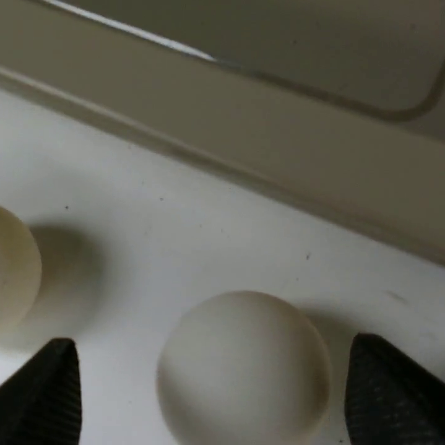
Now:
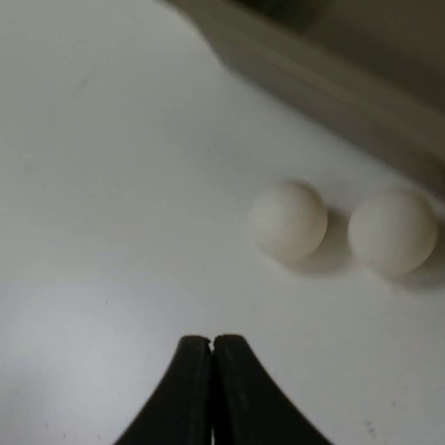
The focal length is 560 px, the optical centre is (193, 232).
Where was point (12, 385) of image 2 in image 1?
out of view
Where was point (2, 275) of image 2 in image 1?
out of view
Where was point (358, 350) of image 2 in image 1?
out of view
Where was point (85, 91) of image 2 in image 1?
out of view
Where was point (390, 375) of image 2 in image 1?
out of view
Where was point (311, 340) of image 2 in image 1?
out of view
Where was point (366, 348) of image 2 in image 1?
out of view
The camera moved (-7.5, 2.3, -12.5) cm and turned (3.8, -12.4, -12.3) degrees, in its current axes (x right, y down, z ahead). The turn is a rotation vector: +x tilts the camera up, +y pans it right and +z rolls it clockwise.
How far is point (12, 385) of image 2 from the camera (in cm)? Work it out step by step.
Same point in image 1: out of view, so can't triangulate
Estimated depth: about 30.4 cm
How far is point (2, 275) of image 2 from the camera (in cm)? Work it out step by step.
Same point in image 1: out of view, so can't triangulate
Estimated depth: about 33.3 cm
